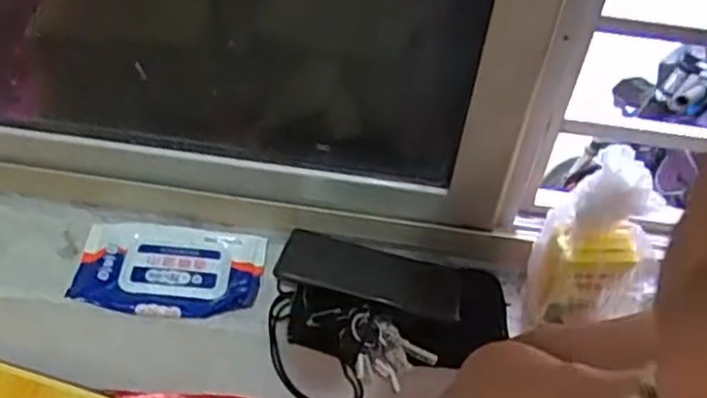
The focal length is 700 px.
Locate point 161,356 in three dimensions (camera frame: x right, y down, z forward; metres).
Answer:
(-0.188, 0.155, 0.691)

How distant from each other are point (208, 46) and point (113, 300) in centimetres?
54.1

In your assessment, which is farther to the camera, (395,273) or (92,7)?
(92,7)

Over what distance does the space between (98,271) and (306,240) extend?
19.5 centimetres

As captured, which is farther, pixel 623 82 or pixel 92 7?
pixel 623 82

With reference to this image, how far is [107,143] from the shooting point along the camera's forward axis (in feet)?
2.174

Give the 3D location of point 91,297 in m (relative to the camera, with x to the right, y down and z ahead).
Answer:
(-0.233, 0.088, 0.627)

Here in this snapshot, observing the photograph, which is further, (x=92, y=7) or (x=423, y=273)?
(x=92, y=7)

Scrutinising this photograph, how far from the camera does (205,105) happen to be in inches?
45.60

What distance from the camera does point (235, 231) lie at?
27.47 inches

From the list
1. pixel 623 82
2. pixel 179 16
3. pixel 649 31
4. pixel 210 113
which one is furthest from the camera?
pixel 623 82

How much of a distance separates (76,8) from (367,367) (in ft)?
2.539

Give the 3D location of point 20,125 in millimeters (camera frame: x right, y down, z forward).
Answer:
(-316, -70, 668)

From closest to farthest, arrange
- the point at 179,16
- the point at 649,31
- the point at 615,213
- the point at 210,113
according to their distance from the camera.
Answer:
the point at 615,213 < the point at 649,31 < the point at 179,16 < the point at 210,113

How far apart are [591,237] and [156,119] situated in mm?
840

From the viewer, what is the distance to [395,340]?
612mm

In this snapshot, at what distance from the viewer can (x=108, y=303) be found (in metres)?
0.630

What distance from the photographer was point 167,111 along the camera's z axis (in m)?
1.187

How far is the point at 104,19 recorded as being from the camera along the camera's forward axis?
3.550 feet

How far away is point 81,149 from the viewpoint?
667 millimetres

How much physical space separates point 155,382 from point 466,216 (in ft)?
1.160

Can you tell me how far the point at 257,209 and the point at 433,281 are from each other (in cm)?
18.5

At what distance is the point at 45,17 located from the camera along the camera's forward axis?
43.44 inches
